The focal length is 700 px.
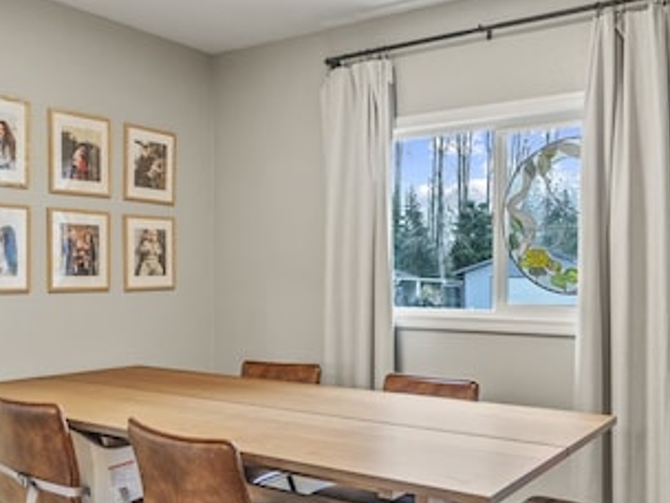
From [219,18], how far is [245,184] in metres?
0.93

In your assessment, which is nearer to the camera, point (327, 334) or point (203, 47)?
point (327, 334)

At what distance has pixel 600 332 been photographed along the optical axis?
275cm

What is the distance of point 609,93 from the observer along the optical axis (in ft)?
9.08

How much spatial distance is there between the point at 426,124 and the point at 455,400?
4.68 ft

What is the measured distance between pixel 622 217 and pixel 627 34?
2.43 ft

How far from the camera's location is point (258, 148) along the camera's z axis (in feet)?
13.8

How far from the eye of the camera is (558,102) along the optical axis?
302cm

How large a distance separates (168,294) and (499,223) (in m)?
1.97

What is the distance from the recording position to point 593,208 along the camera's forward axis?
279 cm

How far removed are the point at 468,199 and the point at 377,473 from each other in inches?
78.4

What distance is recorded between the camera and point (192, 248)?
4.31 m

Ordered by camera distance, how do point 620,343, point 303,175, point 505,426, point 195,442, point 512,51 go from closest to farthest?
point 195,442 → point 505,426 → point 620,343 → point 512,51 → point 303,175

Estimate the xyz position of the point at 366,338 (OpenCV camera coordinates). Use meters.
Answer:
(0.17, 0.44, 3.51)

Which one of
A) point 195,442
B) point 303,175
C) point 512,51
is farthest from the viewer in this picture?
point 303,175

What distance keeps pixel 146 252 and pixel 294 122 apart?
109cm

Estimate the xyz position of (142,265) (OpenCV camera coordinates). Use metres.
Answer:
(-1.04, 0.09, 4.02)

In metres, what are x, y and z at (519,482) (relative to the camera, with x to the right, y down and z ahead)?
(0.45, 0.56, 1.62)

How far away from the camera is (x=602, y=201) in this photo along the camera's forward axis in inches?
110

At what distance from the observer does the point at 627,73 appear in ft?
8.95

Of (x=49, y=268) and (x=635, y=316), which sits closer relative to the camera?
(x=635, y=316)

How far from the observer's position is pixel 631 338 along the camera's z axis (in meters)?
2.67

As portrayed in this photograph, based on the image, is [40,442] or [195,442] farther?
[40,442]
